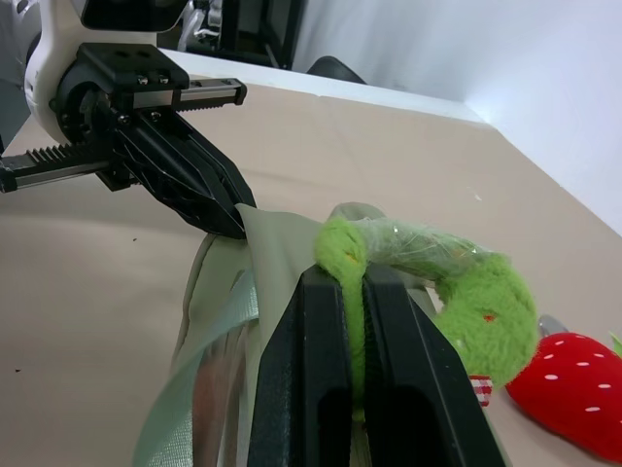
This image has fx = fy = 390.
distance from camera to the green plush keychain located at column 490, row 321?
4 inches

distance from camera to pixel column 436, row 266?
4 inches

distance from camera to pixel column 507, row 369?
4 inches

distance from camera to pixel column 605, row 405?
9 inches

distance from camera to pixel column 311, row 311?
3 inches

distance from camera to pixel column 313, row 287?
3 inches

